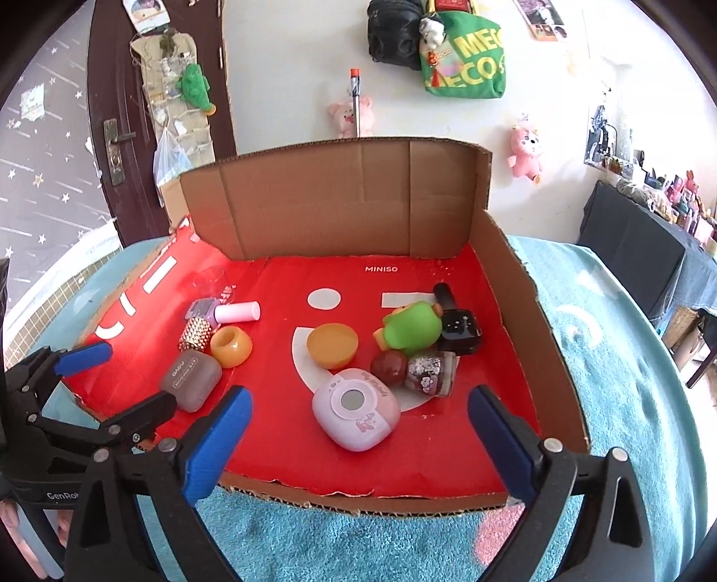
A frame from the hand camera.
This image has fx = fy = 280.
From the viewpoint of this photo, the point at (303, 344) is 22.0 cm away.
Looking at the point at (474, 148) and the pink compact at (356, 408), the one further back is the point at (474, 148).
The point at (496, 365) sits 17.6 cm from the camera.
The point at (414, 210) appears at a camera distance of 27.1 cm.
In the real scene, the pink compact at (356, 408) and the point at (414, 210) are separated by 21.1 cm, point to point.
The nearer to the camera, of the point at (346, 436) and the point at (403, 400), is the point at (346, 436).
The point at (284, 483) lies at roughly 13.2 cm from the camera.
